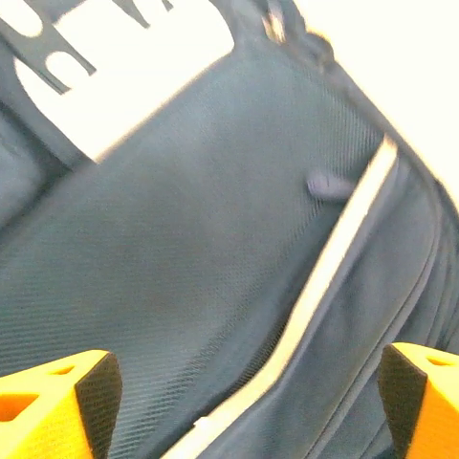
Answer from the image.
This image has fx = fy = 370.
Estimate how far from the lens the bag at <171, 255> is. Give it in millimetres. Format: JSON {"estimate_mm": 173}
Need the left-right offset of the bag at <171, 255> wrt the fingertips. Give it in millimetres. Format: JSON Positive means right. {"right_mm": -34}
